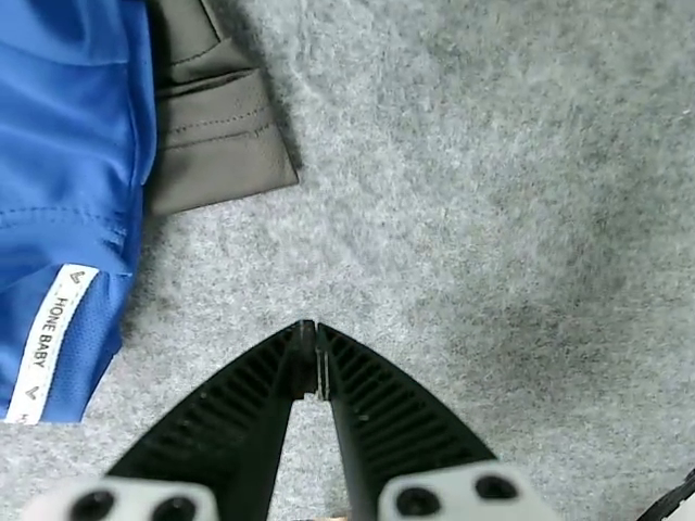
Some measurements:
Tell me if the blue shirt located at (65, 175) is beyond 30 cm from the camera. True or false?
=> False.
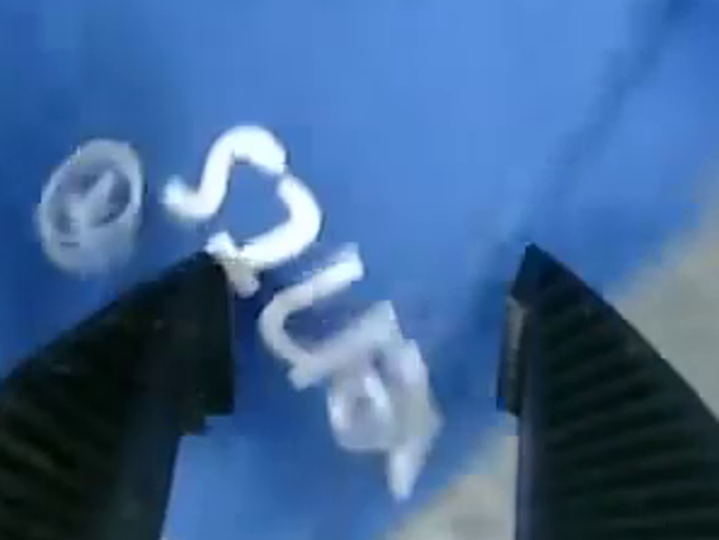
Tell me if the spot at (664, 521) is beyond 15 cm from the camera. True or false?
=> False.
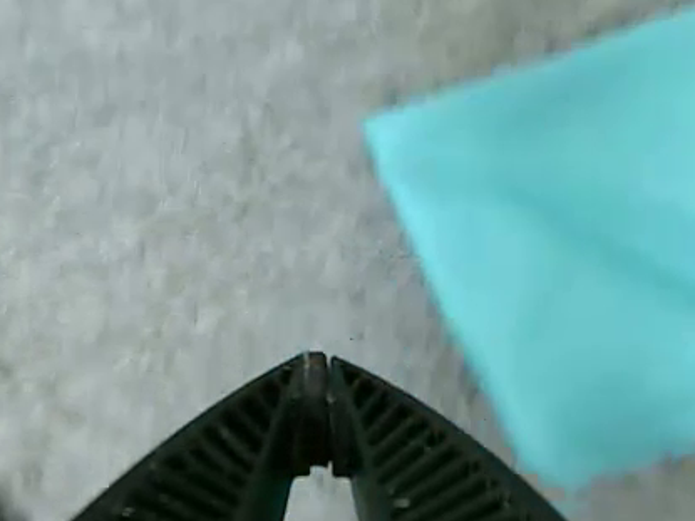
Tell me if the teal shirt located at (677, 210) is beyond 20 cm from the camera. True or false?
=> True.
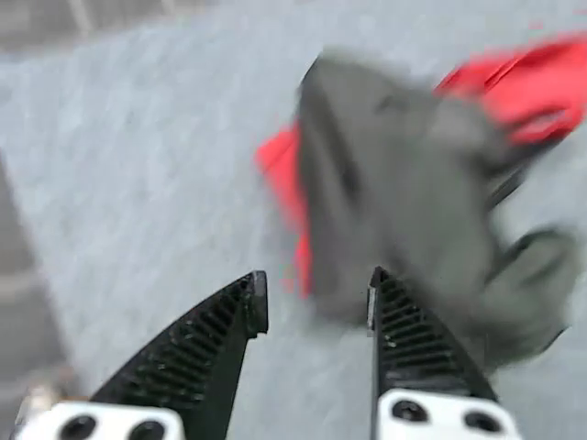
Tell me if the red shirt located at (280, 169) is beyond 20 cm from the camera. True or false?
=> True.
